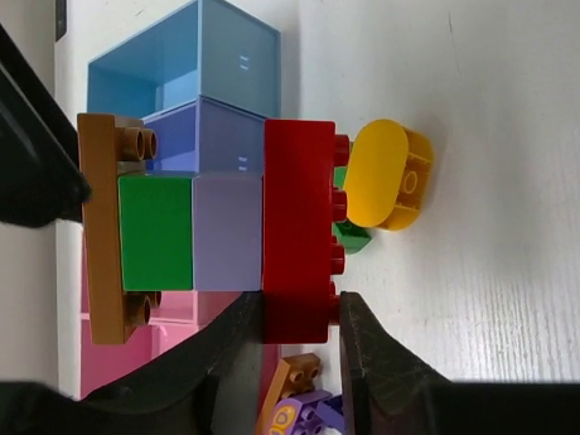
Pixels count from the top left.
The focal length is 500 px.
Depth to pixel (110,358), please.
A) 75.0cm
B) 44.3cm
B
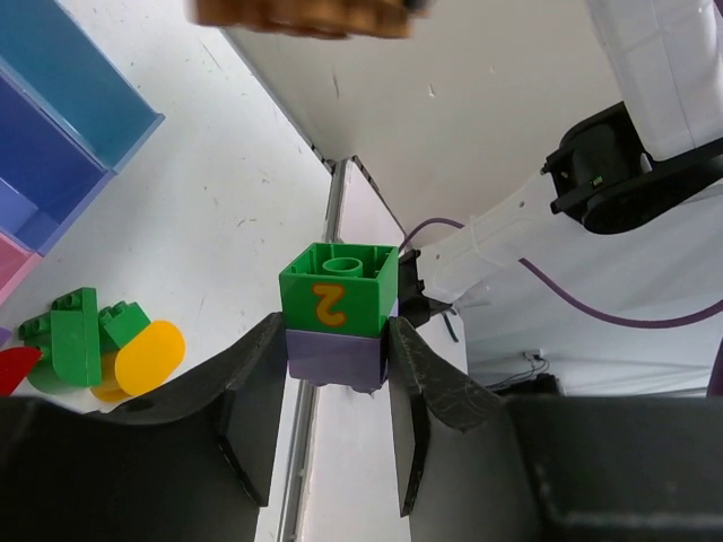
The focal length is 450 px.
Depth to pixel (696,162), please.
A) 48.4cm
B) 21.5cm
C) 72.5cm
D) 32.3cm
D
